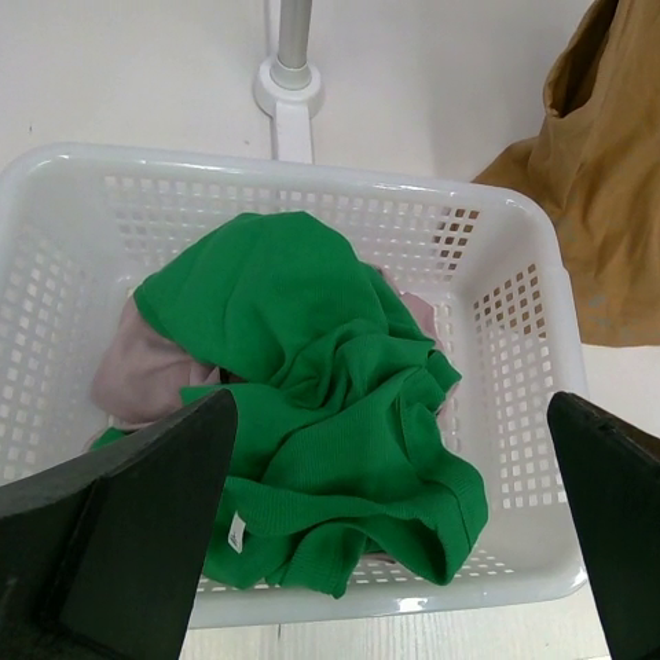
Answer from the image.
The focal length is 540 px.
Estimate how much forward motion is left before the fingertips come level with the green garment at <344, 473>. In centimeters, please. approx. 3.8 centimetres
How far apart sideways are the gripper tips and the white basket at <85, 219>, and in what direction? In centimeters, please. 20.5 centimetres to the left
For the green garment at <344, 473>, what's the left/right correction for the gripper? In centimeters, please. 2.8 centimetres to the left
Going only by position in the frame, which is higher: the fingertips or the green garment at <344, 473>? the fingertips
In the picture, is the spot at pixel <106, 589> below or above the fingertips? below
